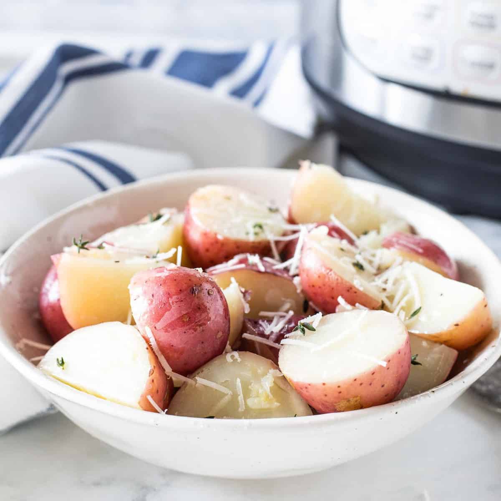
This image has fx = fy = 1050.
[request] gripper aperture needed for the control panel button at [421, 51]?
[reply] 1.9 centimetres.
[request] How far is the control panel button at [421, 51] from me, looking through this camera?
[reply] 53.2 centimetres.
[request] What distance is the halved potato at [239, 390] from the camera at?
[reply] 38.3 centimetres.
